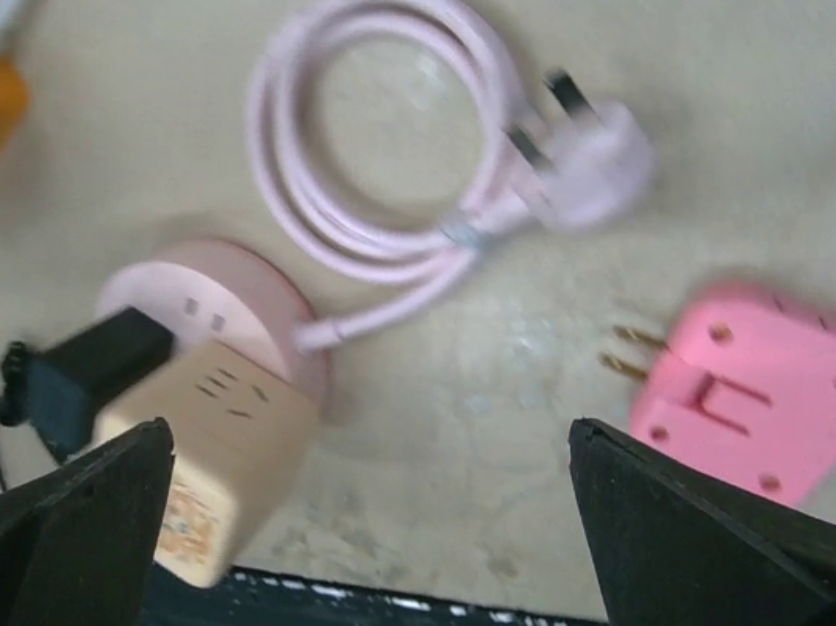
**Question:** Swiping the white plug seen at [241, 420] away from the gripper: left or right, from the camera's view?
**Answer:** left

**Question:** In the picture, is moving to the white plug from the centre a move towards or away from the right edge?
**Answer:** away from

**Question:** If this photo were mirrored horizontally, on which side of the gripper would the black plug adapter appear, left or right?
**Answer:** right

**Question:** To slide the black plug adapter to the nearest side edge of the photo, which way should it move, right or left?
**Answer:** left

